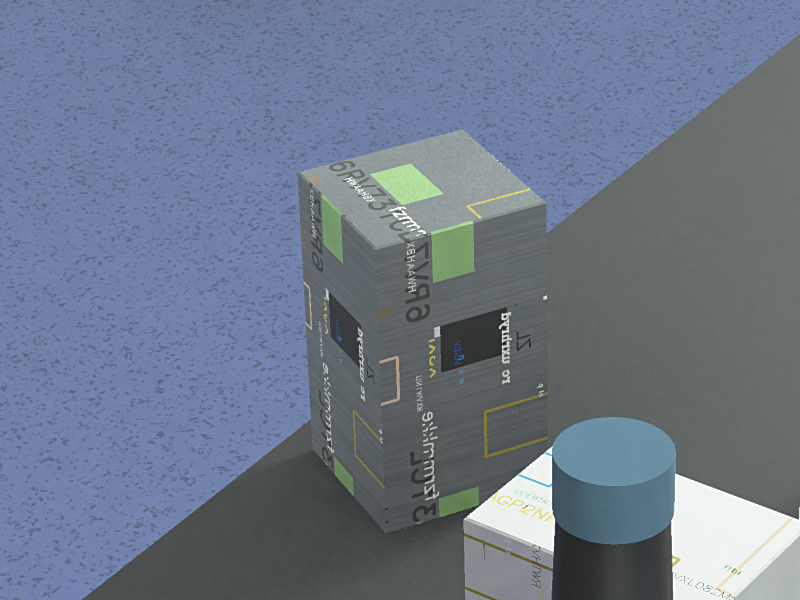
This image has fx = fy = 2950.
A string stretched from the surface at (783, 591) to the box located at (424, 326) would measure 0.3 meters.
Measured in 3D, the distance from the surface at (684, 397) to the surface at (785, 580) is 0.4 meters.
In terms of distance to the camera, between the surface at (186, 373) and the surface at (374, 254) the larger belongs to the surface at (186, 373).
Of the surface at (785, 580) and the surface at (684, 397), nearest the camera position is the surface at (785, 580).
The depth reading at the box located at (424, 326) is 1.2 meters.
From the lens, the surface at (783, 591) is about 0.9 meters away.
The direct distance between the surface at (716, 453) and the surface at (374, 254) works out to 0.2 meters.
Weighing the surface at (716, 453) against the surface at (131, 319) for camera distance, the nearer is the surface at (716, 453).
